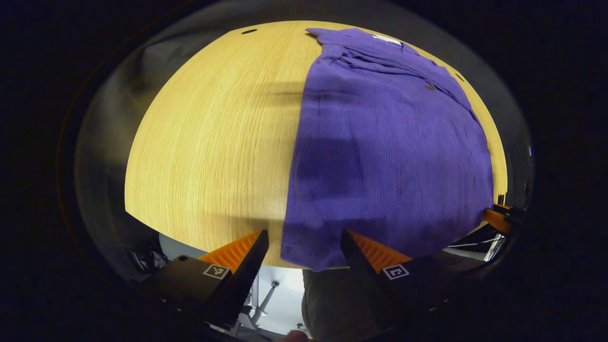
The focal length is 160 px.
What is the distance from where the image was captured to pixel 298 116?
0.162 m

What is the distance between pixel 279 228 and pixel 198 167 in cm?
12.6

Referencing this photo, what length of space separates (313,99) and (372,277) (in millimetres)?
204

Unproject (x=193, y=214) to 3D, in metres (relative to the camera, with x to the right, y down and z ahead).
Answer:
(-0.132, 0.055, 0.140)

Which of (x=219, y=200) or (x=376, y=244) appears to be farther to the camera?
(x=219, y=200)

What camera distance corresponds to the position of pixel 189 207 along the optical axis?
0.142m

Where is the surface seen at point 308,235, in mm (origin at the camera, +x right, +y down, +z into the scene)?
(5, 67, 134)

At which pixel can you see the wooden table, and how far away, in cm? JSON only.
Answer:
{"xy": [213, 142], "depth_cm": 15.8}

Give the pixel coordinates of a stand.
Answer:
(266,297)

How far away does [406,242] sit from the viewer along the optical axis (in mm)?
123

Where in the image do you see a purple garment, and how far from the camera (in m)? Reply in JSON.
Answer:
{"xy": [389, 156], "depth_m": 0.144}

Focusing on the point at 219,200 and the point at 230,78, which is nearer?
the point at 219,200

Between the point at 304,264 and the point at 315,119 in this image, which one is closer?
the point at 304,264

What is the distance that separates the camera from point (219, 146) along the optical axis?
0.157 m

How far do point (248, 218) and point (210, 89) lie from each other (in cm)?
24.9

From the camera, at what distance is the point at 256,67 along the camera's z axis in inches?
7.67

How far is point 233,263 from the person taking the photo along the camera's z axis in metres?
0.080

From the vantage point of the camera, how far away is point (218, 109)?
0.172 m

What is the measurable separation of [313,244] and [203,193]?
0.446 ft

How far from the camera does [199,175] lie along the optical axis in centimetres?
15.0
